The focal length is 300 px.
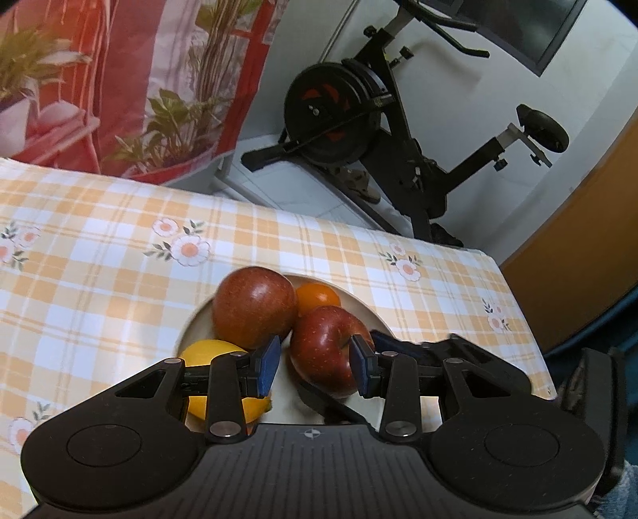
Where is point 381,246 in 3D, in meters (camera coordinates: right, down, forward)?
(0.092, -0.033, 0.391)

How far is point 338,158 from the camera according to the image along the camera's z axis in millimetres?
1204

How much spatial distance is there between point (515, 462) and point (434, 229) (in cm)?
135.5

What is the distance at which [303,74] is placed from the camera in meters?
1.088

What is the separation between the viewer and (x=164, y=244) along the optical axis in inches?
10.20

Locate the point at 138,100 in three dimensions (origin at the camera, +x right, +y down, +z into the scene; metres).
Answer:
(-0.350, -0.341, 0.451)

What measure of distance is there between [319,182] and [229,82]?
749 mm

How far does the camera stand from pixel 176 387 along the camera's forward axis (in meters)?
0.081

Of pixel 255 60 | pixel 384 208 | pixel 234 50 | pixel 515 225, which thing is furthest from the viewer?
pixel 384 208

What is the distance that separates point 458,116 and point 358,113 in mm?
452

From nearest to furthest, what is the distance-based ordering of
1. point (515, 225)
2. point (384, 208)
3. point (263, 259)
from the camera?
point (263, 259)
point (515, 225)
point (384, 208)

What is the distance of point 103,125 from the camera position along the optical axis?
415 mm

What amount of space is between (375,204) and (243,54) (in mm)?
952

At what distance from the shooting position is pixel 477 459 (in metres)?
0.045

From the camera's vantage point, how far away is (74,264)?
0.205 meters

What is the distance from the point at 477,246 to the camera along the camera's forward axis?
125.6 cm

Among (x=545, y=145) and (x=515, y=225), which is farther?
(x=515, y=225)

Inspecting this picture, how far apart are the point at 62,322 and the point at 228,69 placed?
68.7 cm

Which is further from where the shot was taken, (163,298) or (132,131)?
(132,131)

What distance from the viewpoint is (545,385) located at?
34.6cm

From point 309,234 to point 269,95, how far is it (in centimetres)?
117.2

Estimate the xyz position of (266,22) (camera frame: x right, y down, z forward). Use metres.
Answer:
(-0.119, -0.632, 0.556)

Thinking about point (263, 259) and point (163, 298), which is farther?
point (263, 259)
